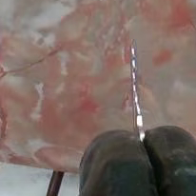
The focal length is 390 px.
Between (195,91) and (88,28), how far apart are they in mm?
149

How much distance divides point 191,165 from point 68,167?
59.0 cm

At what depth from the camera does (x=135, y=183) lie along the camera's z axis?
65 millimetres

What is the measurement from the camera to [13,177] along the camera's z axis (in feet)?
2.791

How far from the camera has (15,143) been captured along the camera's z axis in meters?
0.624

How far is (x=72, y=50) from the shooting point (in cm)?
44.6

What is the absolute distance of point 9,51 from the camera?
18.41 inches

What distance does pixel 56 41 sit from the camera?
441 mm

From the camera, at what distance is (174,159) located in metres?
0.073

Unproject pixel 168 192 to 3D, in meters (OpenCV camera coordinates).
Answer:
(0.012, 0.016, 0.066)

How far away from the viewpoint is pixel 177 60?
1.399ft

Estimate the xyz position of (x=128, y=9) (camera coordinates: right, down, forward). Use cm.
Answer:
(3.1, -8.8, 39.0)

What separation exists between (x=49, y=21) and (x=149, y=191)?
0.374 meters

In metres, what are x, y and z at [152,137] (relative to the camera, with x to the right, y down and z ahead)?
(0.012, 0.009, 0.085)

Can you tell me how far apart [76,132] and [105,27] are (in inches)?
8.08

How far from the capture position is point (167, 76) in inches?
17.62
